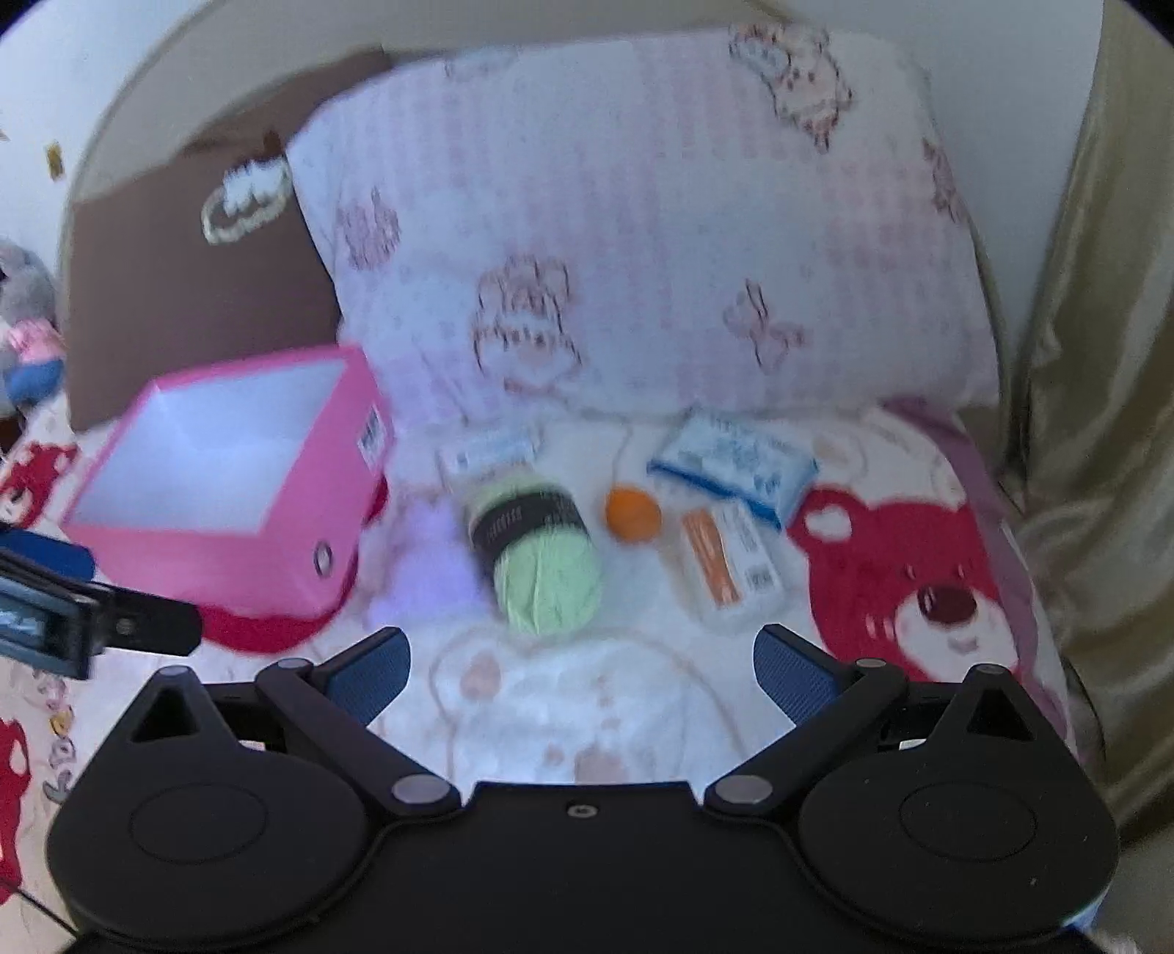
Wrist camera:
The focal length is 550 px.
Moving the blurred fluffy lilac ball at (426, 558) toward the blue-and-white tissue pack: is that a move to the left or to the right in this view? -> right
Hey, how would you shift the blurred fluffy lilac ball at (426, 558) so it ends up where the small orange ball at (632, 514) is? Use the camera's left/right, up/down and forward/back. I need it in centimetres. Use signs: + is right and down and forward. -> 15.7, -3.5, -2.0
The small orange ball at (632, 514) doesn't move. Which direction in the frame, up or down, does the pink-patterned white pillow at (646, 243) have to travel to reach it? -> down
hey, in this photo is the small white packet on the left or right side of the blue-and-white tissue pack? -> left
